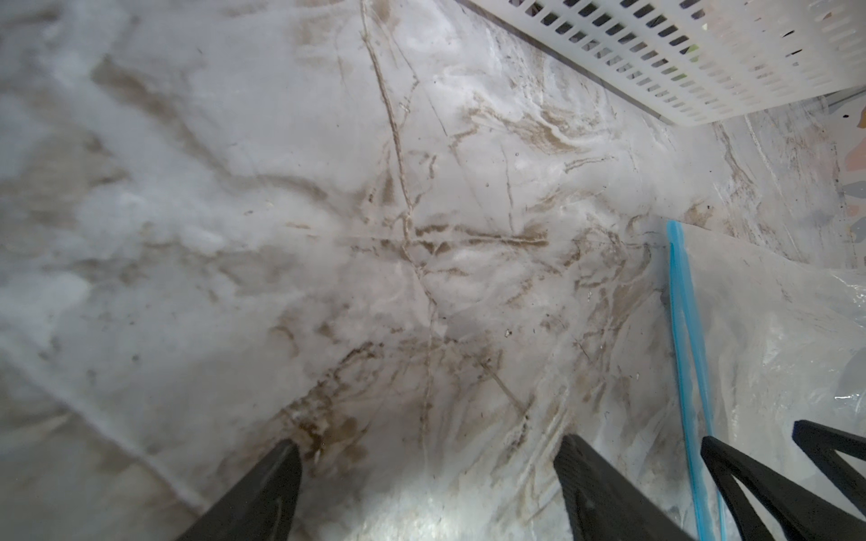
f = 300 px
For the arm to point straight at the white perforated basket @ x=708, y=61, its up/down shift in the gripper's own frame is 12 centimetres up.
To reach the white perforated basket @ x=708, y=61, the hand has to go right.
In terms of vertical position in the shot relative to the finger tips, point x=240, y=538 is further down.
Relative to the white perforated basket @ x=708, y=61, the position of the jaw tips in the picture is lower.
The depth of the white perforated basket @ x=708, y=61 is 17 centimetres.
